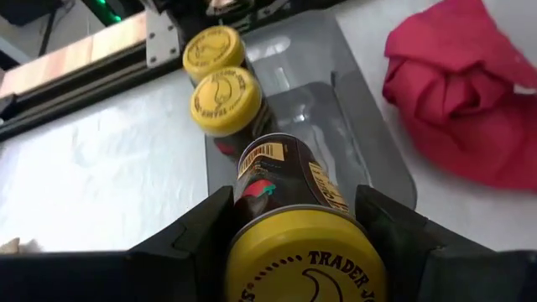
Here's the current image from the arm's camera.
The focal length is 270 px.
I'm aiming for the grey tray at pixel column 373, row 164: left or right from here?
Right, I think.
Along the direction of approach, how far does the grey tray at pixel column 373, row 164 lie ahead of the tips? Answer in centimetres.
About 13 cm, forward only.
Quick check: the yellow lid at pixel column 304, row 256 or the yellow-lidded amber jar at pixel column 285, row 179, which is closer to the claw?
The yellow-lidded amber jar, it's closer.
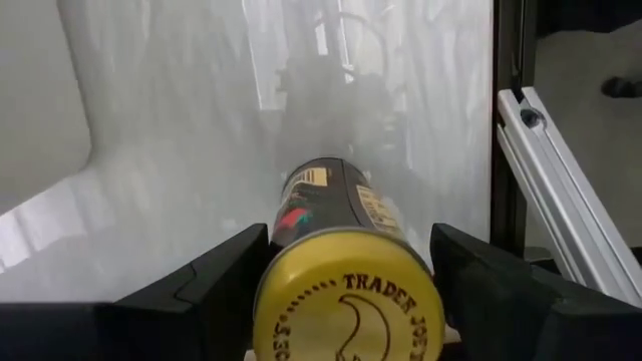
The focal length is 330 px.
I'm aiming for the black frame rail at pixel column 512, row 207: left or right from here?
Right, I think.
Along the direction of approach, how far does the black frame rail at pixel column 512, row 207 lie ahead of the tips? Answer in centimetres.
About 9 cm, forward only.
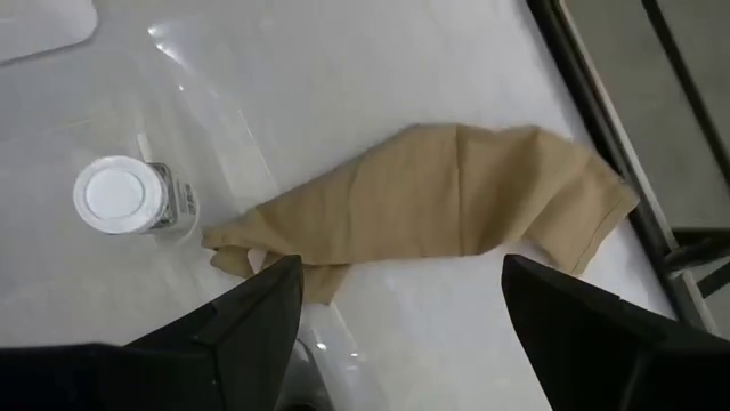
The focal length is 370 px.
I'm aiming for the tan cloth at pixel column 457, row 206: left or right from here?
Right, I think.
Along the direction of approach, how far does the tan cloth lie ahead of the tips? Answer in centimetres.
About 23 cm, forward only.
